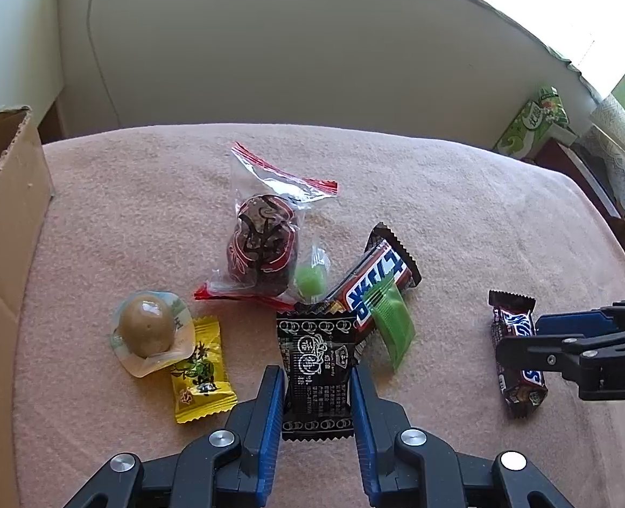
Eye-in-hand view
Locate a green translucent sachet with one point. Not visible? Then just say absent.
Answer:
(394, 323)
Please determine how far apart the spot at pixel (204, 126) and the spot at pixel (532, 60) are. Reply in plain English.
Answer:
That's roughly 91.2 cm.
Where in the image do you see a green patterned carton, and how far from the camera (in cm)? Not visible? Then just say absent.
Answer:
(534, 126), 76.4 cm
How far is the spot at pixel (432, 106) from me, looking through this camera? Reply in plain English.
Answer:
Its depth is about 73.9 cm.
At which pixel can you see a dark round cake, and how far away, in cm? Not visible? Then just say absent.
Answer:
(265, 245), 13.5 cm
